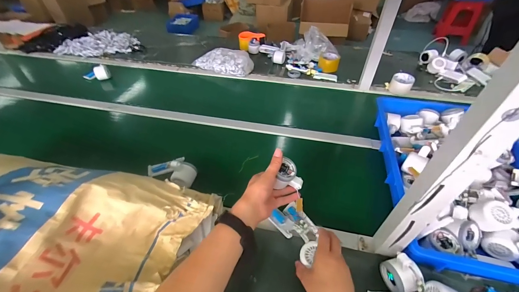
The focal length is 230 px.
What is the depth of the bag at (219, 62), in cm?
114.2
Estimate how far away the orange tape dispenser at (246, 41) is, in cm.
129.6
